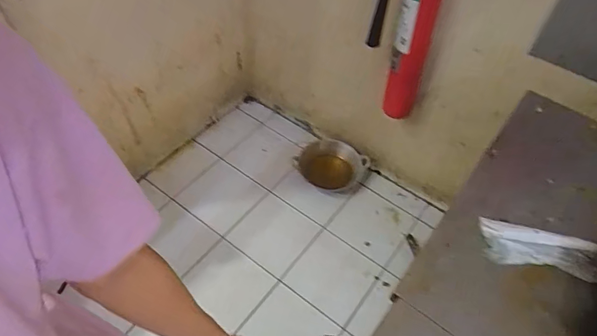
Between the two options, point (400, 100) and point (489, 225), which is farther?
point (400, 100)

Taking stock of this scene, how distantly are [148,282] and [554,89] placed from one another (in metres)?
1.244

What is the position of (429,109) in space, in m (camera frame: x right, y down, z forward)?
(0.518, -0.229, 1.567)

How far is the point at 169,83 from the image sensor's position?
171.8 cm

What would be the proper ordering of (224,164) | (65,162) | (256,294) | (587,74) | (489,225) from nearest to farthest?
1. (65,162)
2. (489,225)
3. (587,74)
4. (256,294)
5. (224,164)

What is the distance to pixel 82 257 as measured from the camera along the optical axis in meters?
0.355

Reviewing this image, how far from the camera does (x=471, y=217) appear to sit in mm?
753

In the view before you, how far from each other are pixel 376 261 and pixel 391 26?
0.939 metres

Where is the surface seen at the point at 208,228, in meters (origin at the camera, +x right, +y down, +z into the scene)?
(-0.394, 0.267, 1.764)

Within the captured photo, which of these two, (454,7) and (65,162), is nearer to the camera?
(65,162)

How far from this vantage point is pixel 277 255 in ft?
5.606

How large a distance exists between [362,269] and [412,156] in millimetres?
557

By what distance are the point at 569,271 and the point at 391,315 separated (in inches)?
13.34

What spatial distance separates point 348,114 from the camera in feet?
6.328

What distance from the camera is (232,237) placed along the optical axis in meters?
1.753

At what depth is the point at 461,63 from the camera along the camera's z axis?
4.539 ft

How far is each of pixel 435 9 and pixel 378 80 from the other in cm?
44.3

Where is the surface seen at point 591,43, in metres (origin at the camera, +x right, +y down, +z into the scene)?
(0.761, -0.323, 1.028)

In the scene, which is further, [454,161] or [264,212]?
[264,212]

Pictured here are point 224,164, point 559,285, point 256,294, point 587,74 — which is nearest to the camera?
point 559,285

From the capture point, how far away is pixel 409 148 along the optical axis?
177.7 centimetres

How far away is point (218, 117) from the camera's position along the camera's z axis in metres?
2.407

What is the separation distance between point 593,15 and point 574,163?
378mm
